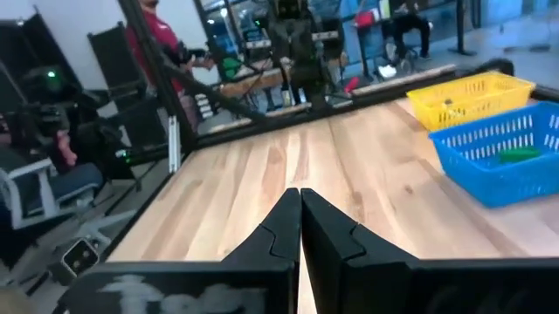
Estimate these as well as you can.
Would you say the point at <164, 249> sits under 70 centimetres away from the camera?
yes
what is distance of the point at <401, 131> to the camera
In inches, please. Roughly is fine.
Approximately 21 inches.
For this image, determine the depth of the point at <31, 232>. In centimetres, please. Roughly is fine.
About 243 centimetres.
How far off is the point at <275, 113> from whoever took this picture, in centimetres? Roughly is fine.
Estimated at 79 centimetres.
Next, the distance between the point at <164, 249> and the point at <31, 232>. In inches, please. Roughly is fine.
Around 113 inches.
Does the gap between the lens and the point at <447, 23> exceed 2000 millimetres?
yes
